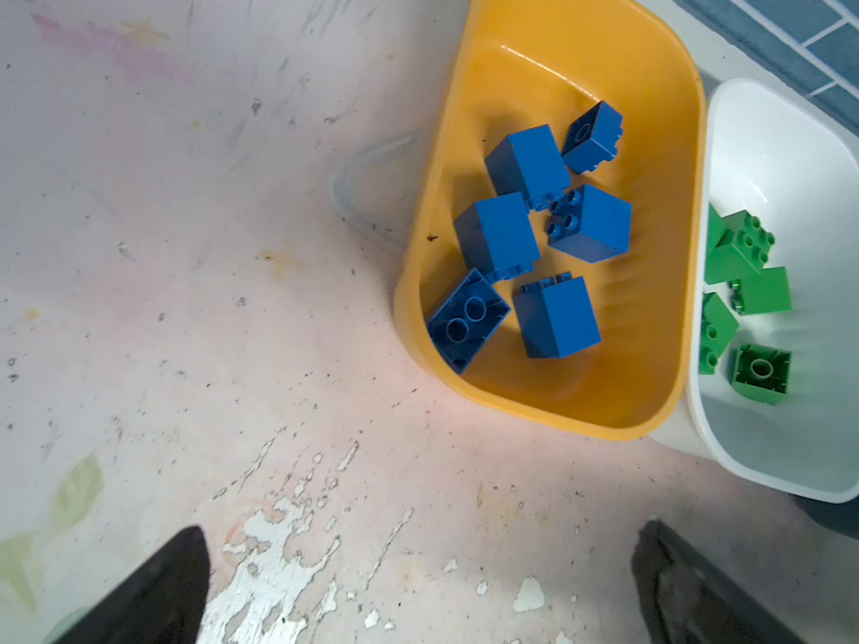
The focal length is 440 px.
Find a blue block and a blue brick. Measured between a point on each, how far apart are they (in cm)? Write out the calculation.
Blue block: pixel (559, 326), depth ≈ 25.1 cm
Blue brick: pixel (494, 224), depth ≈ 24.8 cm
Difference in the image plane ≈ 6.6 cm
Depth difference = 25.1 − 24.8 = 0.3 cm
Total distance = √(difference in the image plane² + depth difference²) = √(6.6² + 0.3²) = 6.6 cm
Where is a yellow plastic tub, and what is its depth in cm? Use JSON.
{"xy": [563, 45], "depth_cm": 29.9}
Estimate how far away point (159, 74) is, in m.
0.24
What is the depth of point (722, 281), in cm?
34.7
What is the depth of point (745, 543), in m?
0.32
